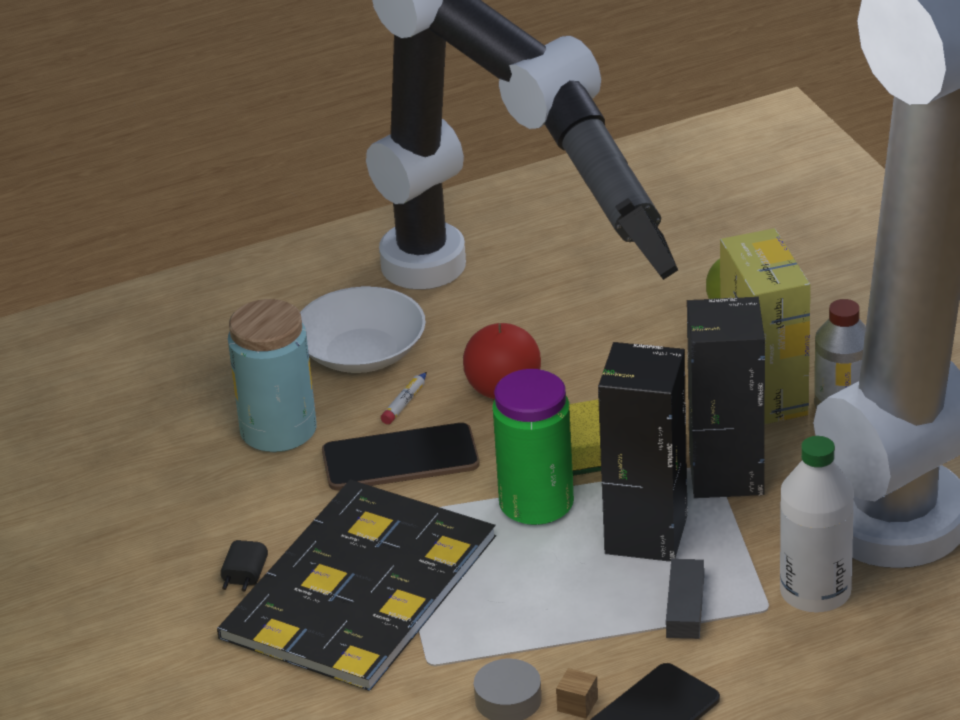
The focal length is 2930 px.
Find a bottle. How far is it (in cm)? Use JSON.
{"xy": [816, 530], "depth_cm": 265.7}
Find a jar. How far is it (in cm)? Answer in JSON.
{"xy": [271, 375], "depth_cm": 288.9}
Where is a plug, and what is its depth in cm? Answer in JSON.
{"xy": [243, 563], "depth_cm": 278.3}
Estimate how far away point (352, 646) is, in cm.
268.9
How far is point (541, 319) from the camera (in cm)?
311.2
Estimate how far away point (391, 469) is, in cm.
290.8
